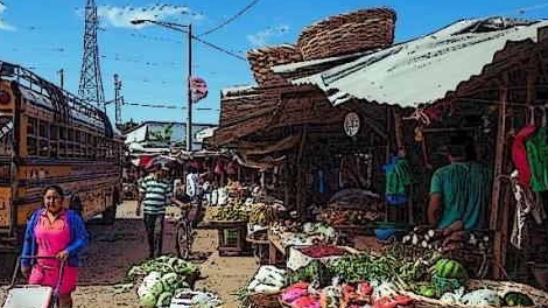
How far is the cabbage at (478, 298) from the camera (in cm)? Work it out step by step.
Edges: (461, 297), (499, 297)
Physical size ≈ 24.6 cm
Size in the image = 499 − 461 = 38 px
Focal length ≈ 710 px
Depth = focal length × physical size / size in the image = 710 × 24.6 / 38 = 459.6 cm
